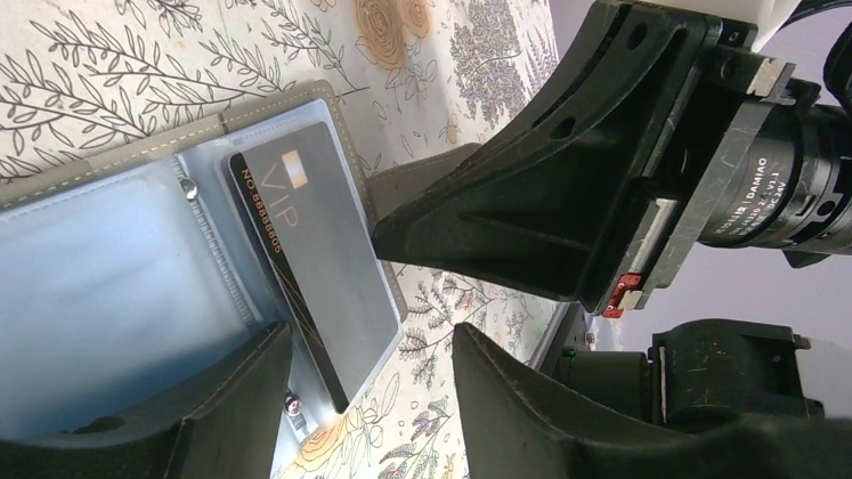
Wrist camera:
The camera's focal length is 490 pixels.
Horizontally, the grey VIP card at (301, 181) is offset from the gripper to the left.
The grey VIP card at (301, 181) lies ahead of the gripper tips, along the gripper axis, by 4 centimetres.
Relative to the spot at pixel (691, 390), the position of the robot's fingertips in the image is higher.
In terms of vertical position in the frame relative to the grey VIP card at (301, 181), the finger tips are further down.
